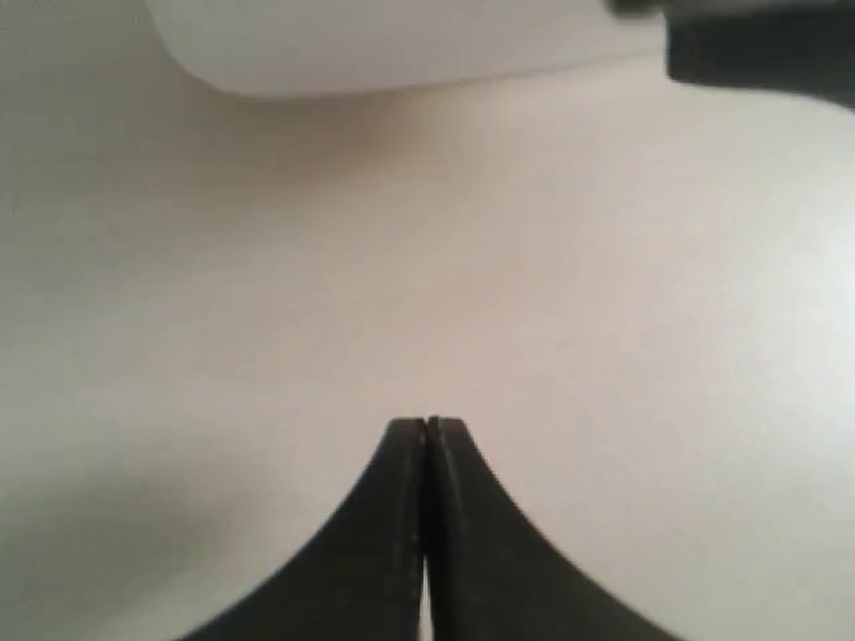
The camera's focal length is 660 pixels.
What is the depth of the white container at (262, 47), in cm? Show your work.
True size ≈ 12.9 cm
Edge pixels: (168, 48), (656, 48)
Apparent size = 656 − 168 = 488 px
Distance from the camera = focal length × true size ÷ apparent size = 660 × 12.9 ÷ 488 = 17.4 cm
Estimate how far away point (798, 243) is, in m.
0.185
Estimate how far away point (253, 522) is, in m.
0.142
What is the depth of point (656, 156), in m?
0.180
